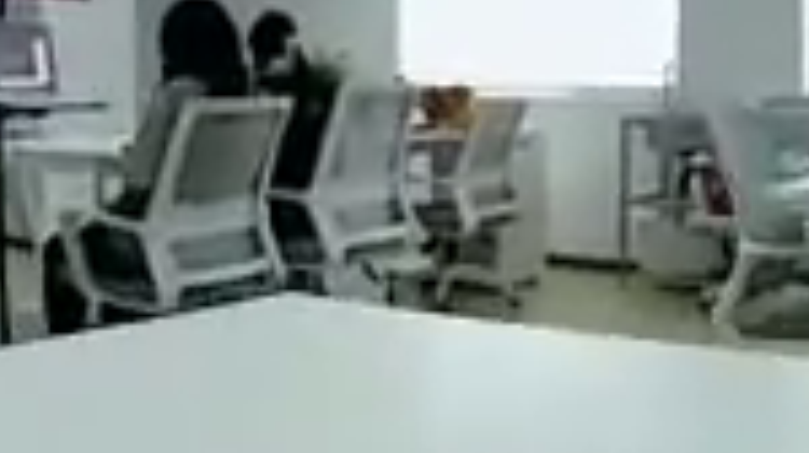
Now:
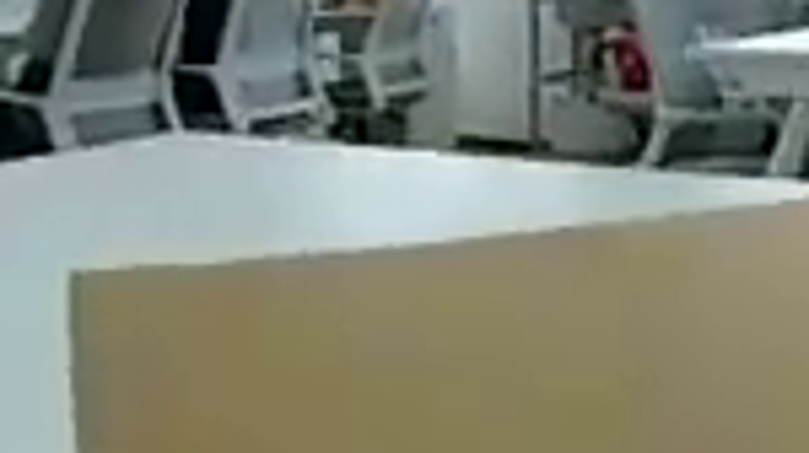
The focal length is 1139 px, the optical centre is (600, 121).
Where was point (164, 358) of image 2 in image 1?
out of view
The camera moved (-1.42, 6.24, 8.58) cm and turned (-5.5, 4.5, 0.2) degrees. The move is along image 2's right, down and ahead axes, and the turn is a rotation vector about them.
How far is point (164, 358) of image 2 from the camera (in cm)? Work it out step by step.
Match in image 1: out of view, so can't triangulate
Depth by eye: about 15.8 cm
